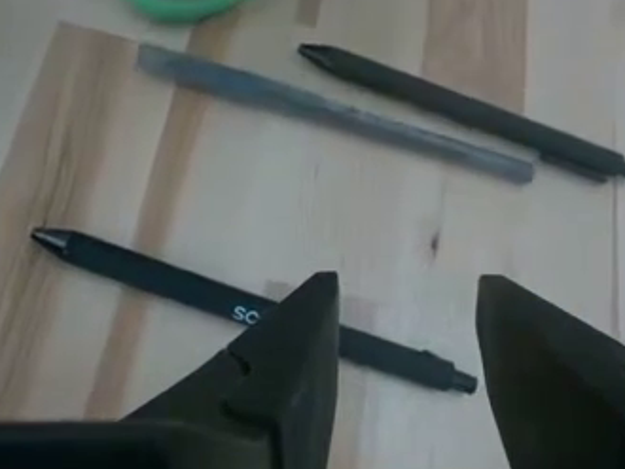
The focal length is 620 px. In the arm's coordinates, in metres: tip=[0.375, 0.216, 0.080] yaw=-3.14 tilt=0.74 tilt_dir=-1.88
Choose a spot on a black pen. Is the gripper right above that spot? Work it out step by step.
Black pen: pixel (201, 286)
Spot straight below the gripper: (304, 345)
Error right in the image ≈ -0.033 m
Error up in the image ≈ 0.015 m
Image right, in the arm's axes = (cos(yaw), sin(yaw)) = (cos(-3.14), sin(-3.14)) = (-1.000, -0.002)
Image up, in the arm's axes = (-sin(yaw), cos(yaw)) = (0.002, -1.000)
Move = error right * image right + error up * image up = -0.033 * (-1.000, -0.002) + 0.015 * (0.002, -1.000) = (0.033, -0.015) m
Target = tip + move = (0.375, 0.216) + (0.033, -0.015) = (0.408, 0.201) m
Distance to move = sqrt(0.033^2 + (-0.015)^2) = 0.036 m
Lined up (within 0.02 m)? 0.036 >= 0.02, so no
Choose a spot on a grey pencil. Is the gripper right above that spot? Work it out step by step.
Grey pencil: pixel (334, 116)
Spot straight below the gripper: (304, 345)
Error right in the image ≈ 0.009 m
Error up in the image ≈ 0.082 m
Image right, in the arm's axes = (cos(yaw), sin(yaw)) = (cos(-3.14), sin(-3.14)) = (-1.000, -0.002)
Image up, in the arm's axes = (-sin(yaw), cos(yaw)) = (0.002, -1.000)
Move = error right * image right + error up * image up = 0.009 * (-1.000, -0.002) + 0.082 * (0.002, -1.000) = (-0.009, -0.082) m
Target = tip + move = (0.375, 0.216) + (-0.009, -0.082) = (0.366, 0.134) m
Distance to move = sqrt((-0.009)^2 + (-0.082)^2) = 0.082 m
Lined up (within 0.02 m)? 0.082 >= 0.02, so no
